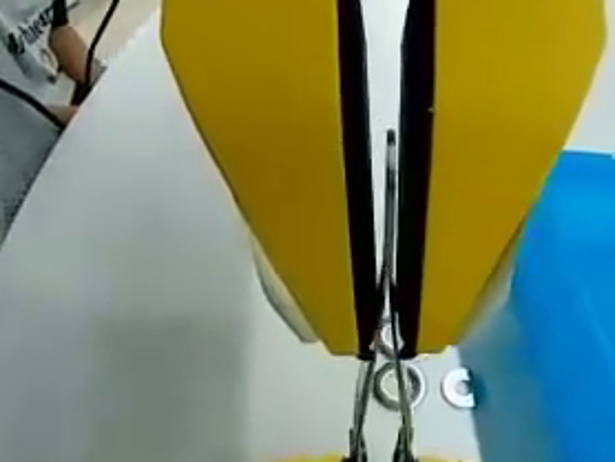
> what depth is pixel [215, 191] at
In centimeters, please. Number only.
23
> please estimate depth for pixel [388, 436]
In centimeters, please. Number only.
14
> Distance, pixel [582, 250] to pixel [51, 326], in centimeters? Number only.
24
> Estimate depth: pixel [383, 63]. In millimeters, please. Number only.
336
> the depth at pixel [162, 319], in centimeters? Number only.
18
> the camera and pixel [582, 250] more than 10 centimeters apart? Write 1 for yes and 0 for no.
1
